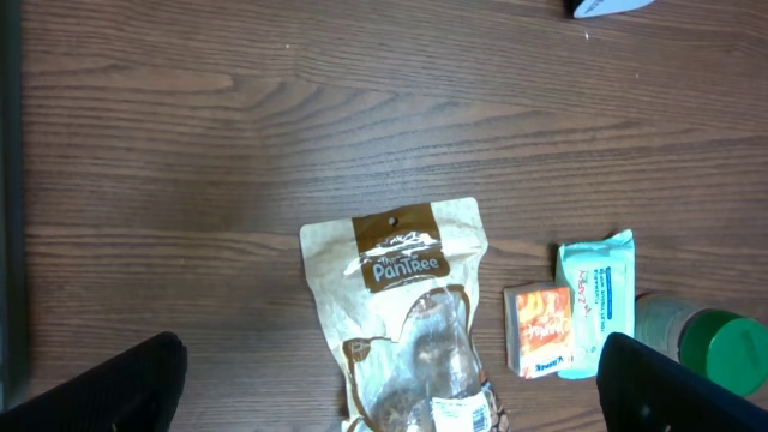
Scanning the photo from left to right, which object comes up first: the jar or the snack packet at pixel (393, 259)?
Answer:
the snack packet
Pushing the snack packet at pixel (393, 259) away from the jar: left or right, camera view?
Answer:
left
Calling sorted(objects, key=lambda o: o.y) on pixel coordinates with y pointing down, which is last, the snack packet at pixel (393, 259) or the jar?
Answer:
the jar
